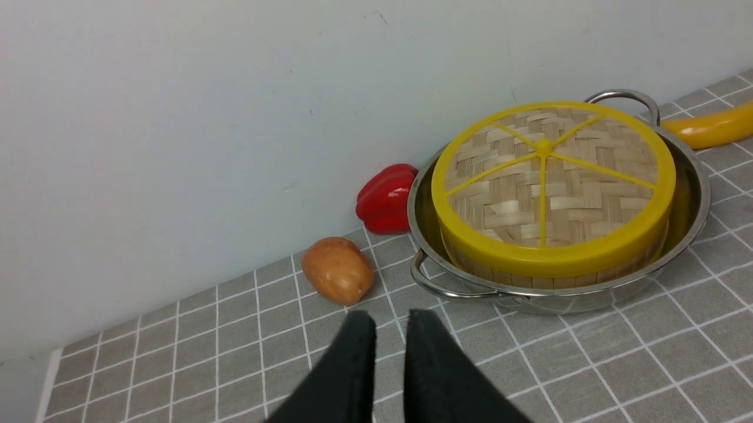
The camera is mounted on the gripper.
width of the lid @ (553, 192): 21.1 cm
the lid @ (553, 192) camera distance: 46.7 cm
